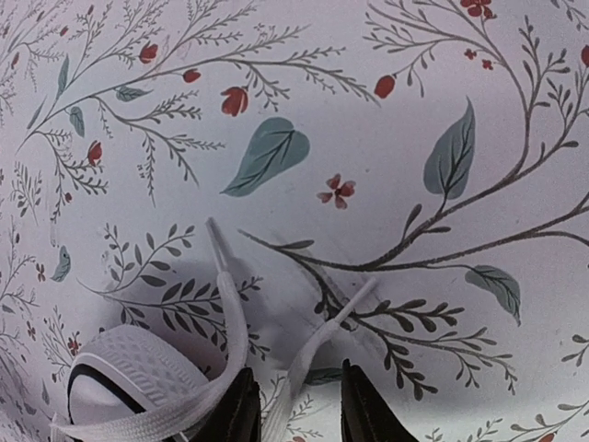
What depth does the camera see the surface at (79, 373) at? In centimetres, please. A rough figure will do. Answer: approx. 8 cm
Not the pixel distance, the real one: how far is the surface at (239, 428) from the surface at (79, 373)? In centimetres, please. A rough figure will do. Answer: approx. 6 cm
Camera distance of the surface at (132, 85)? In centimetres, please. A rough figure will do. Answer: approx. 12 cm
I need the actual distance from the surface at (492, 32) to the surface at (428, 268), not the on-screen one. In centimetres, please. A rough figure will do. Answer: approx. 8 cm
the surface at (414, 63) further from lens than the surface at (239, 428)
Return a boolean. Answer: true
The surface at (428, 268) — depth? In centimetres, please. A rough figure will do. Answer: approx. 9 cm
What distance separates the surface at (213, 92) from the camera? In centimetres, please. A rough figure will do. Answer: approx. 11 cm
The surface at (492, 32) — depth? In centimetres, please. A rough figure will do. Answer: approx. 8 cm
